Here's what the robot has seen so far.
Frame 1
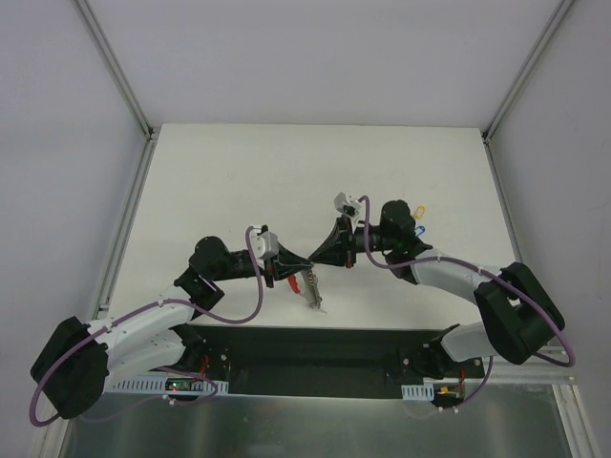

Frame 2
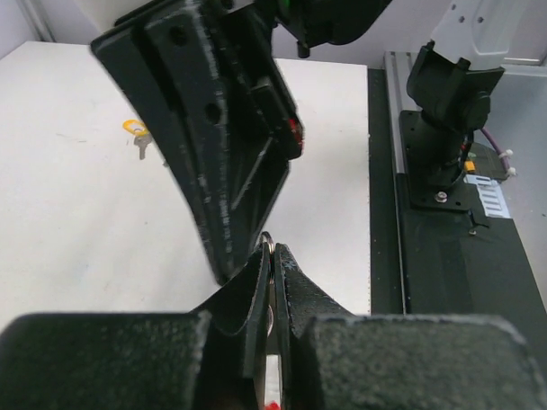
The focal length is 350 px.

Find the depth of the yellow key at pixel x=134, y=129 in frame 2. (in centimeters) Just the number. 52.9
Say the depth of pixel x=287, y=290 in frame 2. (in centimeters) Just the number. 9.4
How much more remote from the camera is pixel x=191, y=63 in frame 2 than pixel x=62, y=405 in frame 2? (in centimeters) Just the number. 11.3
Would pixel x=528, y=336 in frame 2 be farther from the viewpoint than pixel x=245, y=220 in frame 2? Yes
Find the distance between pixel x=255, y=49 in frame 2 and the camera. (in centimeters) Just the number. 17.1
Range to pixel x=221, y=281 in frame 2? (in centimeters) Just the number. 16.3
